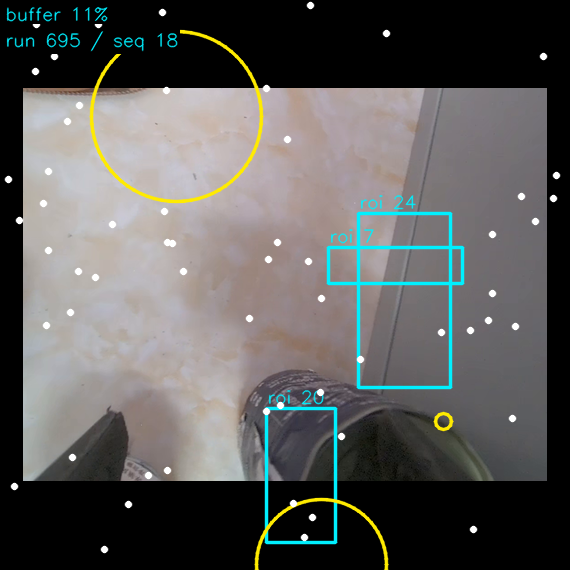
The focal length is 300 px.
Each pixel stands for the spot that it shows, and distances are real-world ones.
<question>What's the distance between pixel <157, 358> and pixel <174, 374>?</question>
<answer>~1.3 cm</answer>
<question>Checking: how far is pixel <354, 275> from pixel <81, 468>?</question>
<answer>~19.3 cm</answer>
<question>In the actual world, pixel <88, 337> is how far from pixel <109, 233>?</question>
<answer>~6.3 cm</answer>
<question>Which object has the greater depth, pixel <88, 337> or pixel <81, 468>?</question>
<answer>pixel <88, 337></answer>
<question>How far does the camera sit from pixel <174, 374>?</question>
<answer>~18.6 cm</answer>
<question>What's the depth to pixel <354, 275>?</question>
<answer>~23.0 cm</answer>
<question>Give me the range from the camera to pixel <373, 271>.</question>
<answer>~23.5 cm</answer>
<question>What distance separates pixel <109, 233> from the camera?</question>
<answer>~18.3 cm</answer>
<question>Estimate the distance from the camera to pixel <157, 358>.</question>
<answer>~18.4 cm</answer>
